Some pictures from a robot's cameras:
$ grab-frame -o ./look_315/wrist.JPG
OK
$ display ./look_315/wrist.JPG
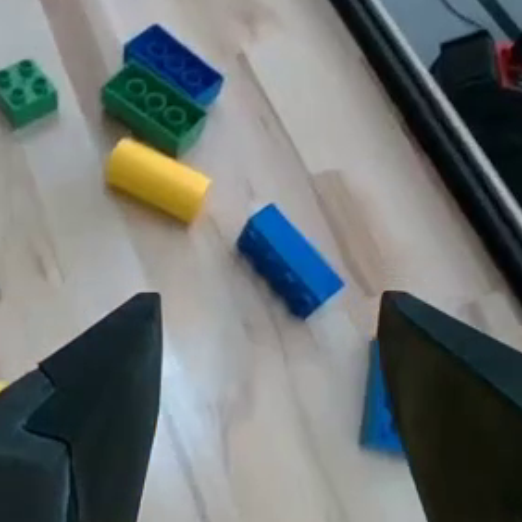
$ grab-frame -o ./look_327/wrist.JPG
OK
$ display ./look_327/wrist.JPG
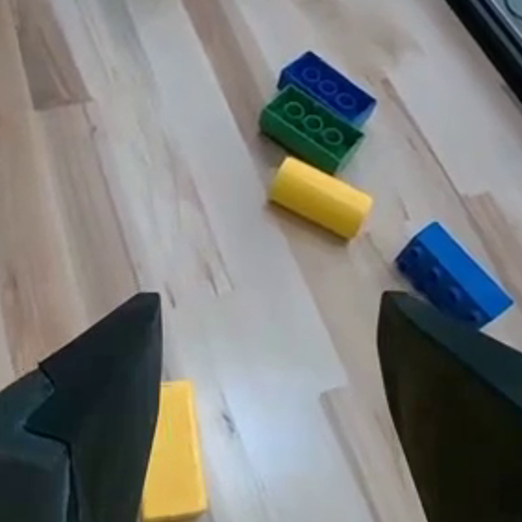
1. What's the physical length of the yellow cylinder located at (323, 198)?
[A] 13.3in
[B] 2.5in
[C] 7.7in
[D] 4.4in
B
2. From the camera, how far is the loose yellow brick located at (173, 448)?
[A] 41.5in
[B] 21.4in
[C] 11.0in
C
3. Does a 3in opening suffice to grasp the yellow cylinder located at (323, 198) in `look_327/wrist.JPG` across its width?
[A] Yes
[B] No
A
